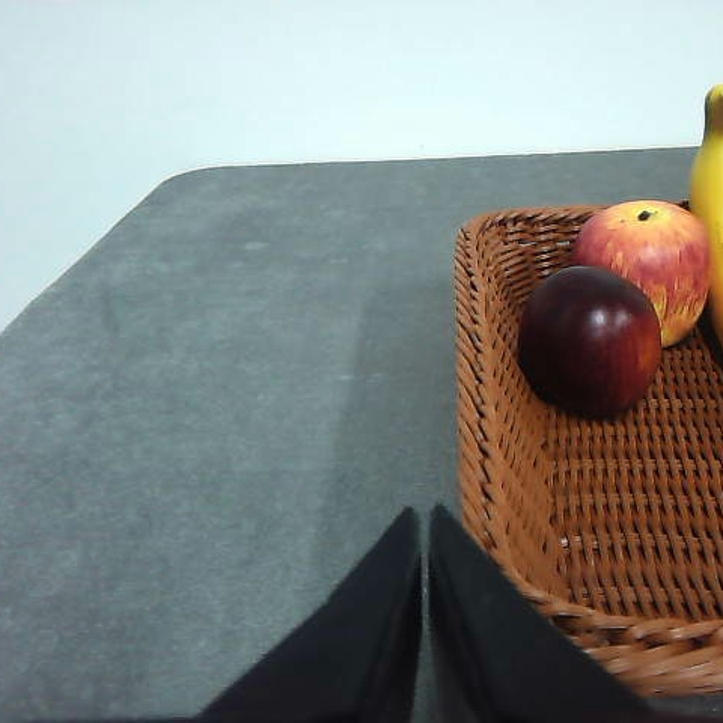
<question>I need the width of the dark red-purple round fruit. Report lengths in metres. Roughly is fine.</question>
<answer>about 0.06 metres</answer>
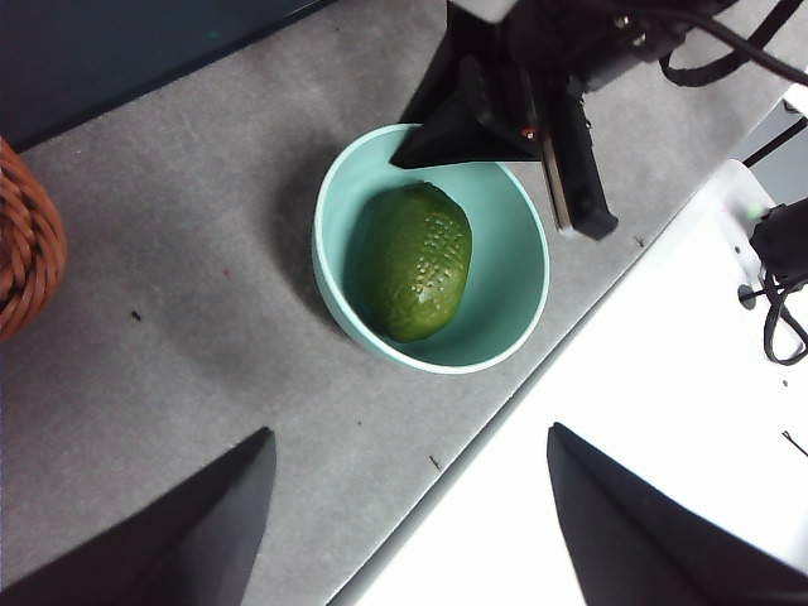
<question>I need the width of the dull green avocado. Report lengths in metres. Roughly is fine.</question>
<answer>about 0.05 metres</answer>
